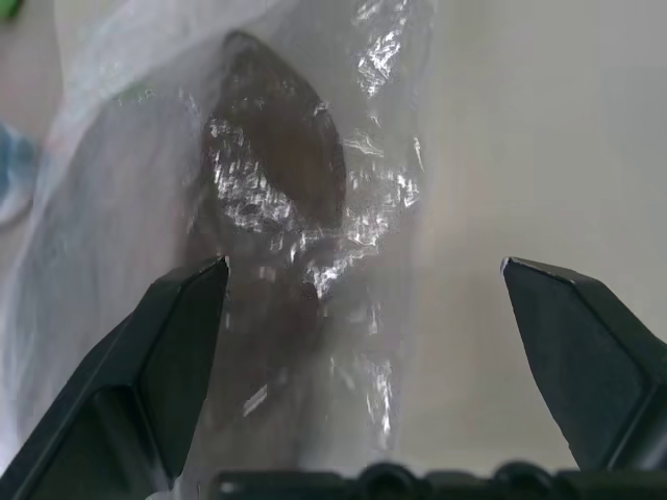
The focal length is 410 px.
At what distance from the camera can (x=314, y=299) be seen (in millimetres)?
117

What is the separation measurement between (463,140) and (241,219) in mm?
69

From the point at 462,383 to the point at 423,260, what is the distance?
0.035 m

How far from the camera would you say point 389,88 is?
0.129 m

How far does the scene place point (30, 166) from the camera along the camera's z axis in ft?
0.786

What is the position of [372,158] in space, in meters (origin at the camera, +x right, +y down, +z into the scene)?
(0.012, -0.028, 0.128)

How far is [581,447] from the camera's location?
0.243ft

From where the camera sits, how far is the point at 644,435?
0.063 metres

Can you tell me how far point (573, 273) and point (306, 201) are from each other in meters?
0.072

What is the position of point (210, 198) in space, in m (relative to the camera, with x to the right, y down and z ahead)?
(-0.037, -0.016, 0.125)

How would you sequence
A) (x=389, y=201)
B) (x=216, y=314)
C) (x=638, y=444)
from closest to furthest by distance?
(x=638, y=444)
(x=216, y=314)
(x=389, y=201)

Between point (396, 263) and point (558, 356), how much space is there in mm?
53

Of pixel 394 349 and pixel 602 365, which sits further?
pixel 394 349

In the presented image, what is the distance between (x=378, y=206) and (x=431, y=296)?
0.031 meters

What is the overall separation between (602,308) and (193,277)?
2.91 inches

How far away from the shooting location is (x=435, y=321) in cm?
11.2

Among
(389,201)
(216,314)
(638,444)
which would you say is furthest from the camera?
(389,201)

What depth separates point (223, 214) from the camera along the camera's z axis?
122 millimetres

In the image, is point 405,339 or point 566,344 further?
point 405,339

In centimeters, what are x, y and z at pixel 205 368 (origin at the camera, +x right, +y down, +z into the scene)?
(-2.6, 2.4, 8.5)

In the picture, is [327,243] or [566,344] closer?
[566,344]

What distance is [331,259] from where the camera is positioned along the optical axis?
0.394 ft

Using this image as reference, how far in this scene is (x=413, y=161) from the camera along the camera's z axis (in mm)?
126
